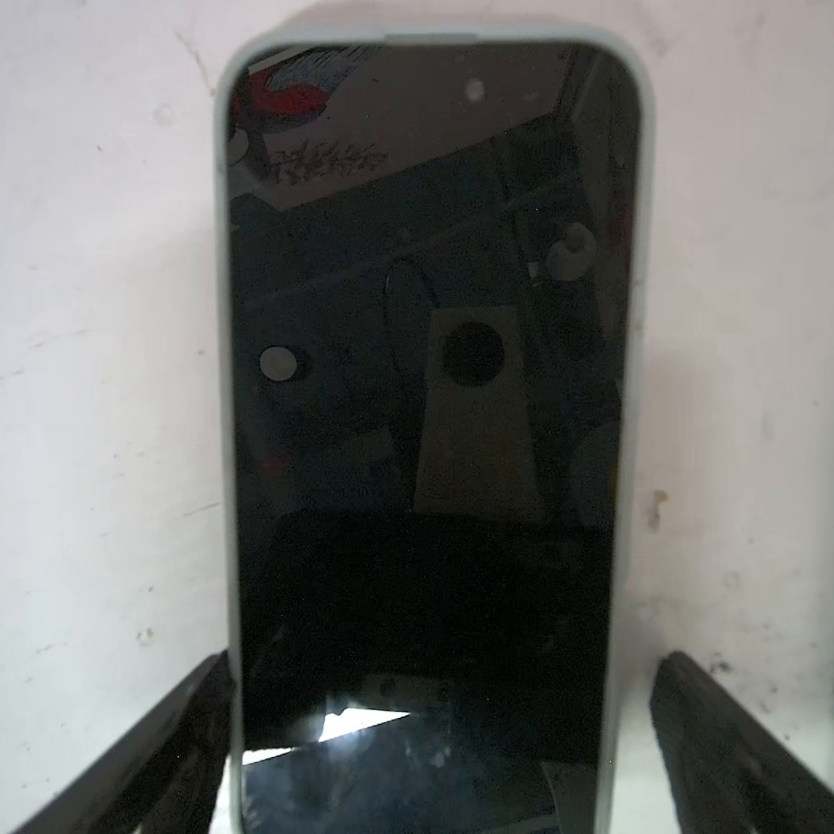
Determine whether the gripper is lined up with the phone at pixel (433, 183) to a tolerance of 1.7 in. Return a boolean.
false
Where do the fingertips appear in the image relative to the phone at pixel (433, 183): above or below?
below
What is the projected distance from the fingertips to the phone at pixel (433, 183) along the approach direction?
2.4 cm
